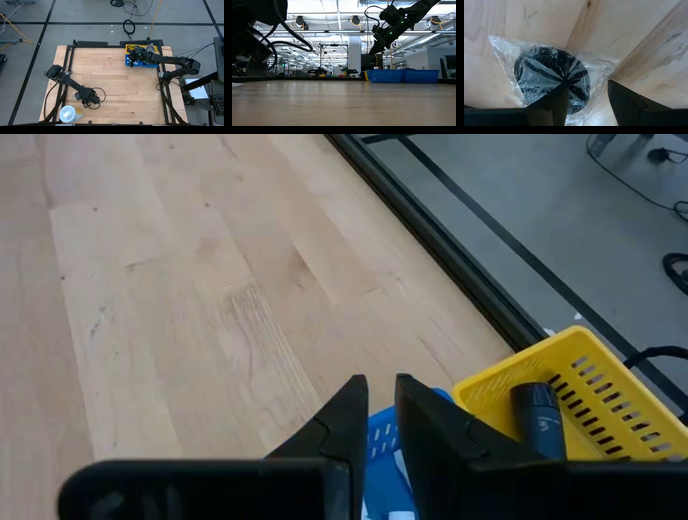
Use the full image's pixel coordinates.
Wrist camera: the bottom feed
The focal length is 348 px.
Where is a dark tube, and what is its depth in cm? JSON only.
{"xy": [534, 415], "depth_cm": 21.9}
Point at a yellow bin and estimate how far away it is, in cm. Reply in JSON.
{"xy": [586, 375], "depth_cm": 22.8}
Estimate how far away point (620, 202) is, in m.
1.856
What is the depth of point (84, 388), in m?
0.232
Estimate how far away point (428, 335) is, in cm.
27.8
